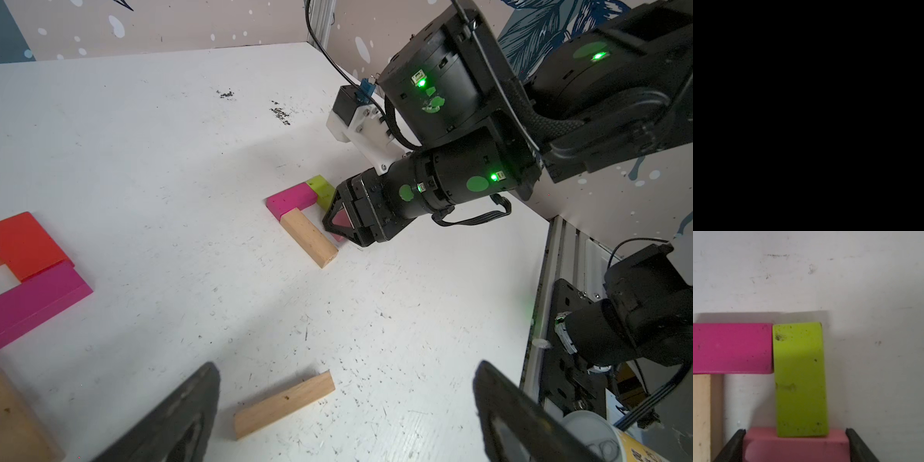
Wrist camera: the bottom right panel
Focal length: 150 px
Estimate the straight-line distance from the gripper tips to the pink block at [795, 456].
Close to 1.3 centimetres.
